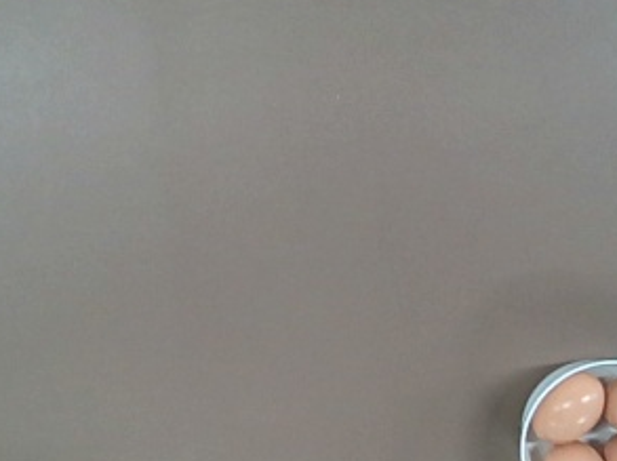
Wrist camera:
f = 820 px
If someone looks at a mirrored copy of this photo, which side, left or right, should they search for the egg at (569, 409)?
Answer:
left
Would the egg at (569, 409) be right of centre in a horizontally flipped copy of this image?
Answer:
no
